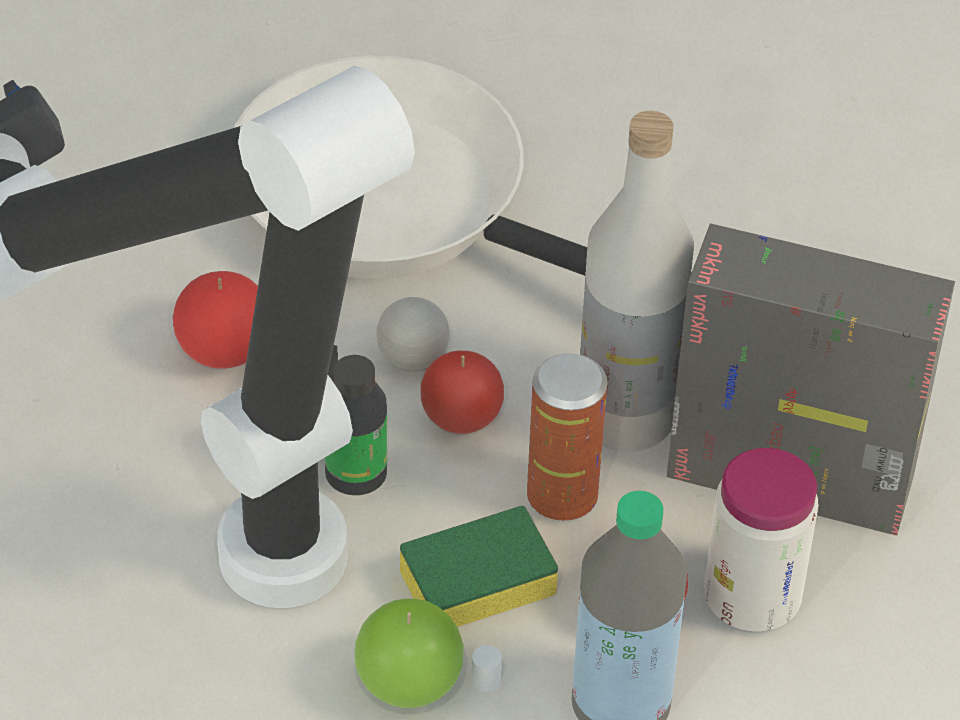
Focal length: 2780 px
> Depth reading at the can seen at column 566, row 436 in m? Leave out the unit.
1.98
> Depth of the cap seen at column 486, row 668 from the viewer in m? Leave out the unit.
1.93
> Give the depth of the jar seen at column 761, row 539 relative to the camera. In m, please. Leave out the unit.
1.91
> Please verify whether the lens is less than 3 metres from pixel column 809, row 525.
Yes.
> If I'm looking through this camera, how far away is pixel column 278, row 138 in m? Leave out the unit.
1.60
